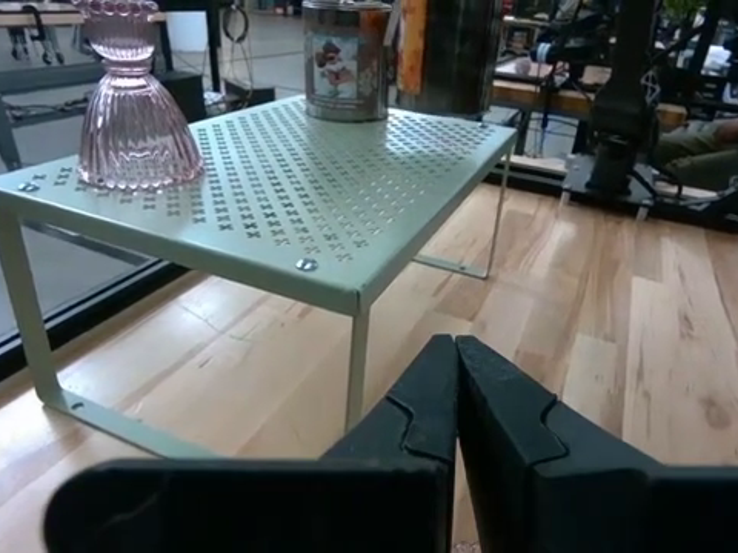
Depth-wise, of point [488, 496] and point [122, 246], the nearer is point [488, 496].
The camera is separated from point [197, 381] by 379 millimetres.
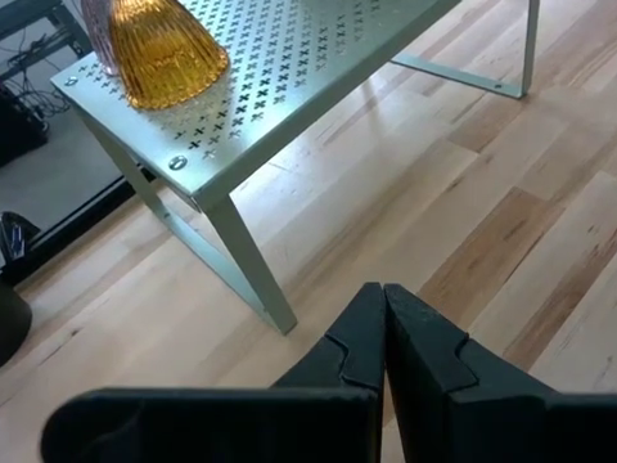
Depth-wise, of point [8, 37] and point [613, 157], the nearer is point [613, 157].
The camera is separated from point [26, 116] by 2806 millimetres.
